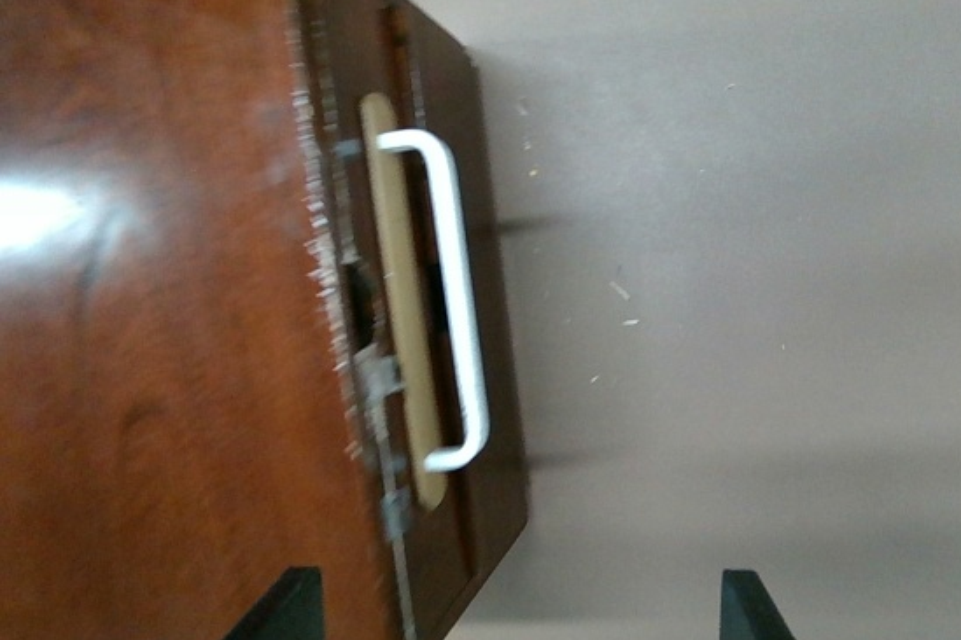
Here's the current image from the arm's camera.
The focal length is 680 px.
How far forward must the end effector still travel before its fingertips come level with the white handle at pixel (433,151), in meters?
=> Approximately 0.17 m.
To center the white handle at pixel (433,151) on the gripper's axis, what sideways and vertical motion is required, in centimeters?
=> 5 cm left and 13 cm up.
